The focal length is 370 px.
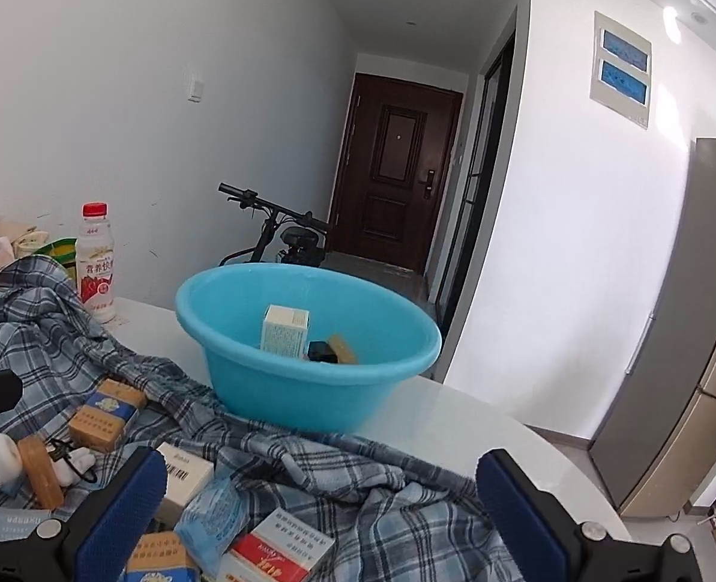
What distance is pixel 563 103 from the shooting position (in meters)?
1.238

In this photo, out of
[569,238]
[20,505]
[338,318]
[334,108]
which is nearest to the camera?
[20,505]

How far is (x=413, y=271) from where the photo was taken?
170.05 inches

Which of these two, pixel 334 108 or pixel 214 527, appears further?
pixel 334 108

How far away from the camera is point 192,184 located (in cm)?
143.5

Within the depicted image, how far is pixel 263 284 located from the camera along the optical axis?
52.2 cm

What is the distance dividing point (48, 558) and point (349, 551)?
234 millimetres

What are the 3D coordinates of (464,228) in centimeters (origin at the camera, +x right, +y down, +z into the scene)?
(84.0, -50.5, 281.4)

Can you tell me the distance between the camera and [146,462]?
0.275ft

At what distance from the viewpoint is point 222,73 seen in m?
1.371

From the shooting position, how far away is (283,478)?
0.280 metres

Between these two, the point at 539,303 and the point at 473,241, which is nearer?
the point at 539,303

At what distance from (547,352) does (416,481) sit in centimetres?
151.7

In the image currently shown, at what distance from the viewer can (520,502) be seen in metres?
0.077

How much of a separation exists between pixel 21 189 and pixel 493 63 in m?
2.940

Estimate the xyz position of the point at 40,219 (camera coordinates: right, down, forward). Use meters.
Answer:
(-0.818, -0.229, 0.692)

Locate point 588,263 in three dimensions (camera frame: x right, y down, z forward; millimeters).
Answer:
(1026, -157, 1410)

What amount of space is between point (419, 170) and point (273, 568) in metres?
4.153

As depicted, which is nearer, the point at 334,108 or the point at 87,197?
the point at 87,197

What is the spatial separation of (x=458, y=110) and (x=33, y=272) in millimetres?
4184

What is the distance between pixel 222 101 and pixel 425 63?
304.2 centimetres

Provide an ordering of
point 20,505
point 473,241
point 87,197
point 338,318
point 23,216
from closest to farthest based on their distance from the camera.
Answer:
point 20,505 → point 338,318 → point 23,216 → point 87,197 → point 473,241

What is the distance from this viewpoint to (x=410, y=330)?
464mm
